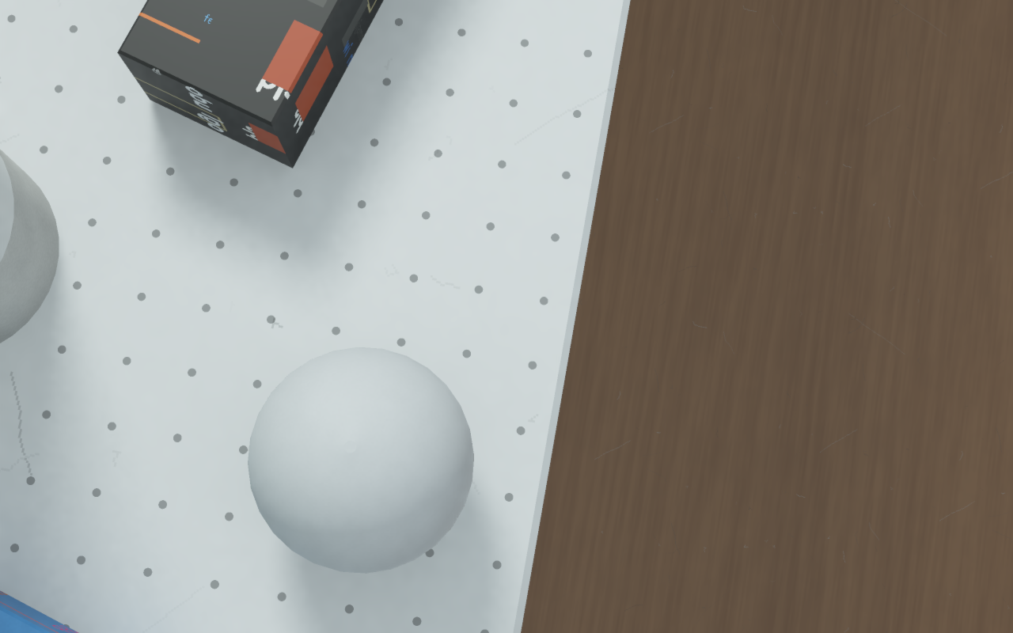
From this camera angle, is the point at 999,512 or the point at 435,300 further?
the point at 999,512

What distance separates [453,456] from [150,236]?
0.118 m

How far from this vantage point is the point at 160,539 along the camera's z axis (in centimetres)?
41.6

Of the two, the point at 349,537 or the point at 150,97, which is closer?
the point at 349,537

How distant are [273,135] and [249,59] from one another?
0.021 metres

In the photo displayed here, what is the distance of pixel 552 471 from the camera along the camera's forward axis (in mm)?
1310

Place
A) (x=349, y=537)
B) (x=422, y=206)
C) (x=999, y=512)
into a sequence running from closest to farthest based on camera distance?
(x=349, y=537)
(x=422, y=206)
(x=999, y=512)

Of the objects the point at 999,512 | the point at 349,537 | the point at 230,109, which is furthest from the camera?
the point at 999,512

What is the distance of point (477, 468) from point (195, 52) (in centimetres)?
13.3

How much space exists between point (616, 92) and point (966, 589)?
520mm

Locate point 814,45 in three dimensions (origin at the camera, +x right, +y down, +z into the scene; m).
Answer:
(0.275, -0.242, 1.383)

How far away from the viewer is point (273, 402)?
379mm

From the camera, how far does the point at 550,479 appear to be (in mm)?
1308

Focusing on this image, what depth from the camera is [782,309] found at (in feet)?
4.383

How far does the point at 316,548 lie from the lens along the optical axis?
0.373 meters

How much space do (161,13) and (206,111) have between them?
2.9cm

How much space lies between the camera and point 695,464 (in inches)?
51.58

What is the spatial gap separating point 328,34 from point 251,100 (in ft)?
0.091

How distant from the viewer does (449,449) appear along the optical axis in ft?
1.230

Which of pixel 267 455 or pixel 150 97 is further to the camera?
pixel 150 97

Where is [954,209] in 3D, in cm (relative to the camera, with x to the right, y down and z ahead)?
(39.1, -9.4, 135.3)

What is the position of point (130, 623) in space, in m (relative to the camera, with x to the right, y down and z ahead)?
(-0.100, 0.082, 0.412)

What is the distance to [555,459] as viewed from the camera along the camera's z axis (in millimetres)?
1312
